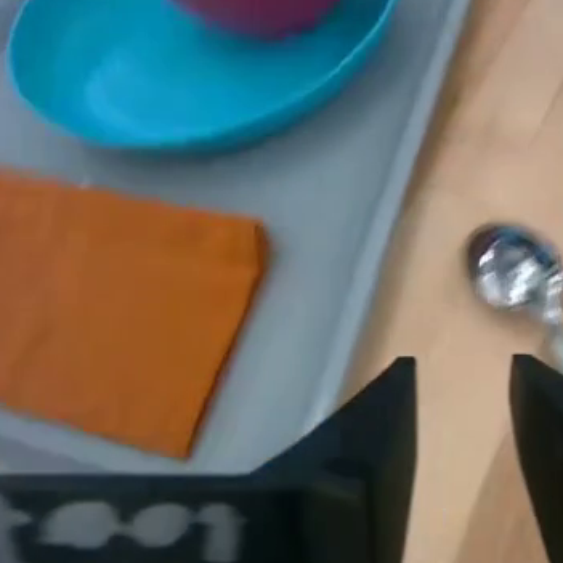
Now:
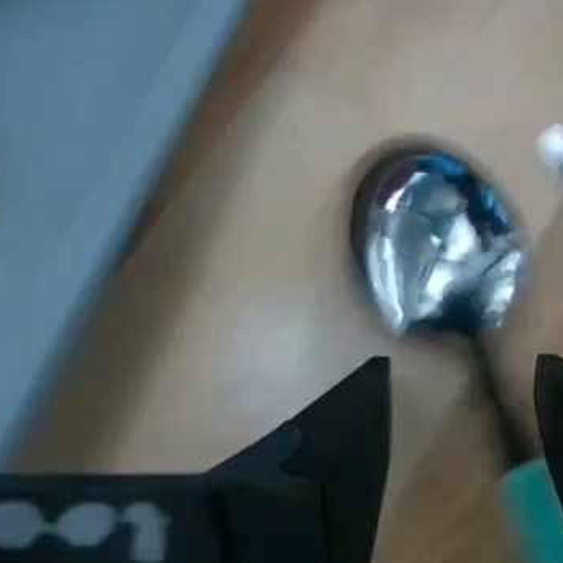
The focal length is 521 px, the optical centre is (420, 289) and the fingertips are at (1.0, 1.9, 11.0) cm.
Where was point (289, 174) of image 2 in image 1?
[437, 242]
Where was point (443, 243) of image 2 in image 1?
[518, 272]
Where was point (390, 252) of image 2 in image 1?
[491, 278]
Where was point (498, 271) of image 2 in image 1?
[549, 282]
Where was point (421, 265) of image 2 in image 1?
[507, 283]
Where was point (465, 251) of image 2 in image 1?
[530, 273]
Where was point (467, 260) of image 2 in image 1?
[532, 278]
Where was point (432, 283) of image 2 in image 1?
[514, 290]
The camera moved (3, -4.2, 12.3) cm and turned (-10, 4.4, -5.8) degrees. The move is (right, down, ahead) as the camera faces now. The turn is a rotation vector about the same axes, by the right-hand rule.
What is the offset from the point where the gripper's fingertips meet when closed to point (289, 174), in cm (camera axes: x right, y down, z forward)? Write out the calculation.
In image 1: (437, 242)
Lens distortion: small
Corrected for the turn = (437, 242) rotated by (10, -4.4, 5.8) degrees = (406, 148)
Shift in x = 406 - 289 = 117 px
Pixels from centre = 406 - 420 = -14 px
Depth = (focal length * move right - pixels from centre * move ahead) / shift = (521 * 3 - (-14) * 12.3) / 117 = (1563 - (-172.2)) / 117 = 1735.2 / 117 = 14.8 cm
Right of the camera = (x - centre x) * depth / focal length = (289 - 420) * 14.8 / 521 = -3.7 cm
Down from the camera = (y - centre y) * depth / focal length = (174 - 289) * 14.8 / 521 = -3.3 cm
Offset = (right, down, depth) - fingertips = (-3.7, -3.3, 14.8) - (1.0, 1.9, 11.0) = (-4.7, -5.2, 3.8) cm
Between the fingers? no
